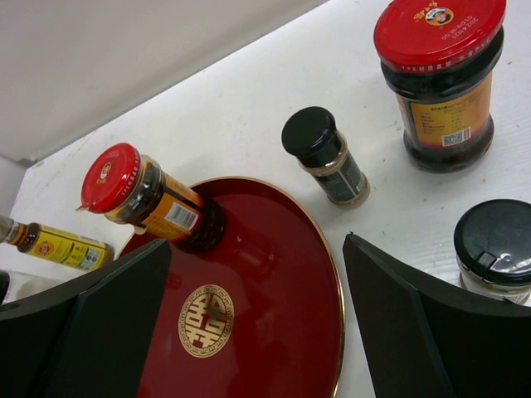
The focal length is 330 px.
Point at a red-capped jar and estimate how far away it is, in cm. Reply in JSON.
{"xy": [128, 188], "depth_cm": 26.0}
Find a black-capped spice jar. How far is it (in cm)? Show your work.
Location: (312, 138)
Edges: (305, 170), (347, 148)
Size in the image = √((347 - 305)² + (170 - 148)²) = 47 px
Real size ≈ 3.5 cm
Depth = focal length × real size / size in the image = 330 × 3.5 / 47 = 24.6 cm
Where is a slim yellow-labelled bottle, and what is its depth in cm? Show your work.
Location: (54, 245)
Edges: (49, 261), (58, 230)
Size in the image = √((58 - 49)² + (261 - 230)²) = 32 px
Real size ≈ 3.8 cm
Depth = focal length × real size / size in the image = 330 × 3.8 / 32 = 39.2 cm
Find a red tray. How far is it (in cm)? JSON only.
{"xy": [250, 327], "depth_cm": 30.1}
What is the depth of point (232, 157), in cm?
41.1
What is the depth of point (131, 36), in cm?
51.3
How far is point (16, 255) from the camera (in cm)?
59.2
